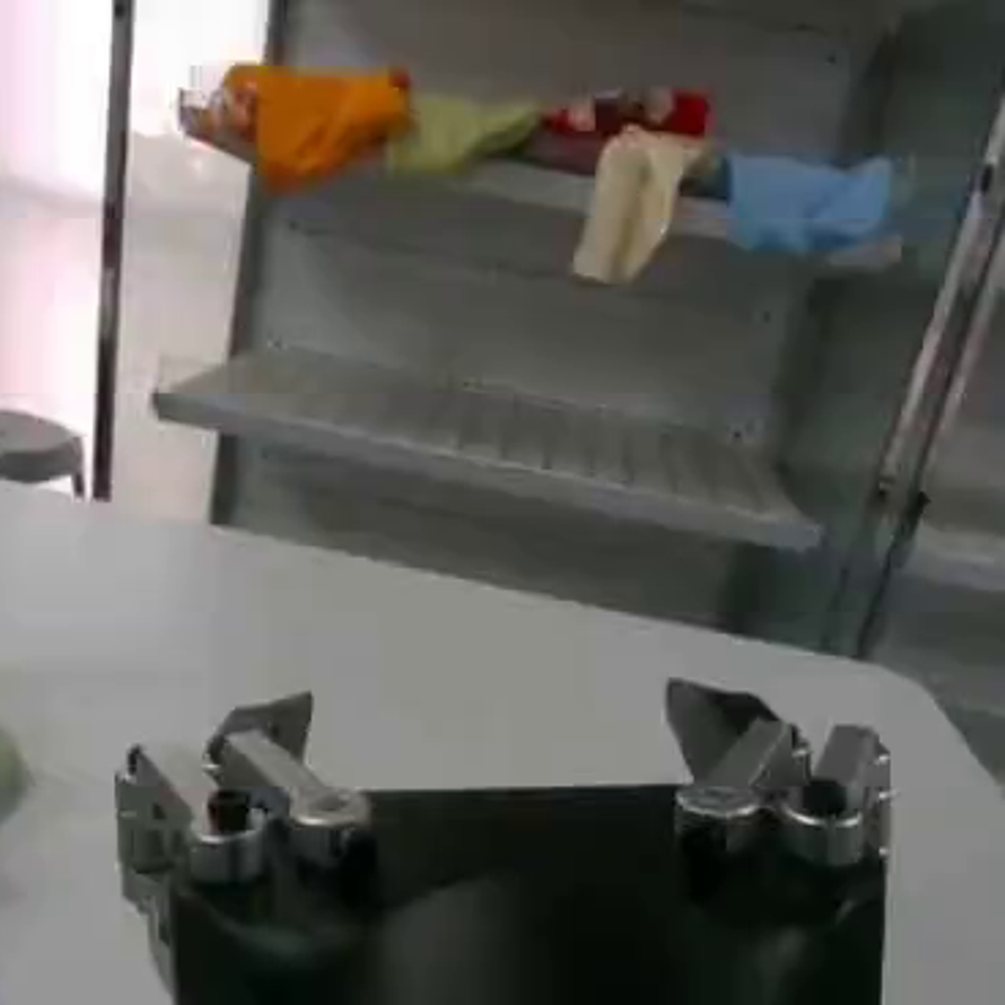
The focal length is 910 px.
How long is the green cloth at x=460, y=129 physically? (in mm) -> About 144 mm.
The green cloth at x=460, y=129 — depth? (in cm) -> Looks like 103.1 cm.
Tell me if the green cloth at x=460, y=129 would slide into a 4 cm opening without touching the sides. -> no
